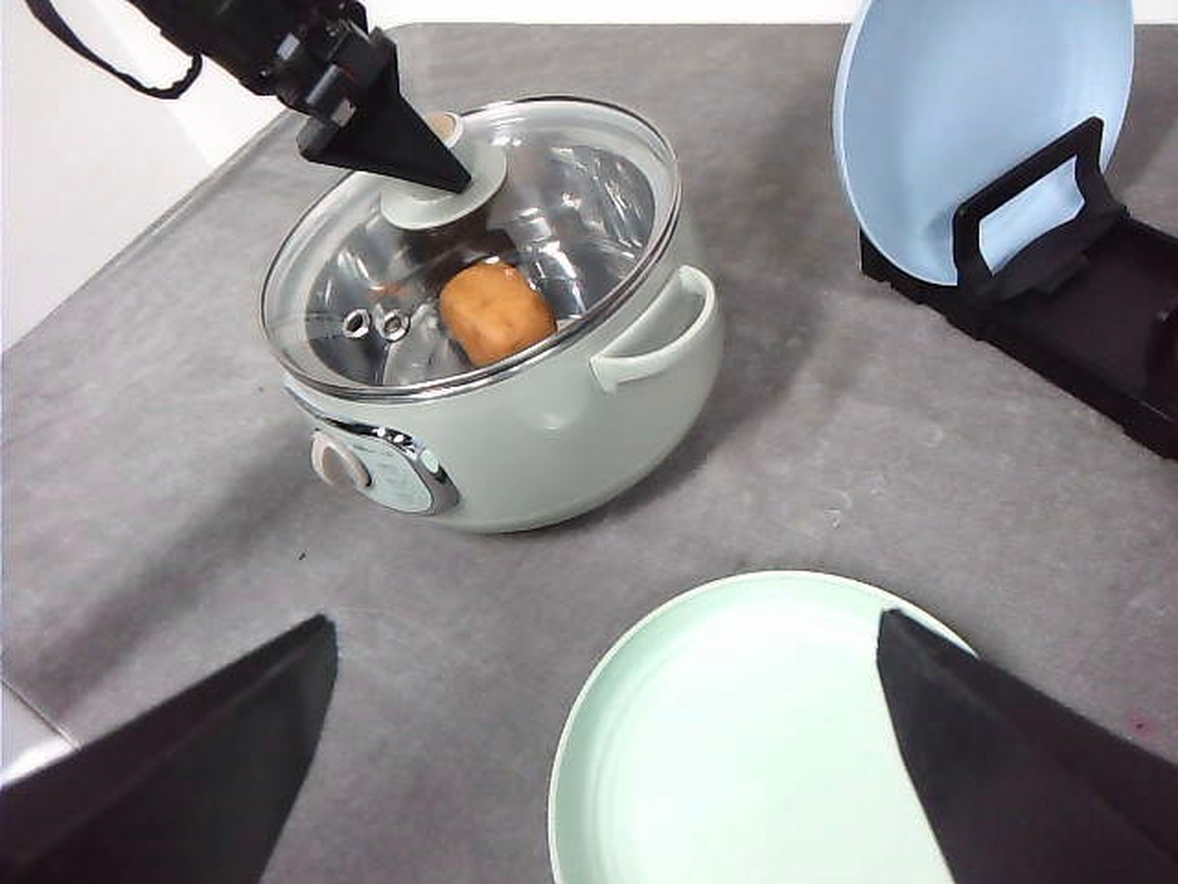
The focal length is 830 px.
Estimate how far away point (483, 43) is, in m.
0.931
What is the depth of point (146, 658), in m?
0.512
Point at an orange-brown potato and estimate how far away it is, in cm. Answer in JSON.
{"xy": [492, 312], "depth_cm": 47.1}
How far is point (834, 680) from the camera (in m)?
0.380
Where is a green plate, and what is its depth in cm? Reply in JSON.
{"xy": [729, 754], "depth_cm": 37.5}
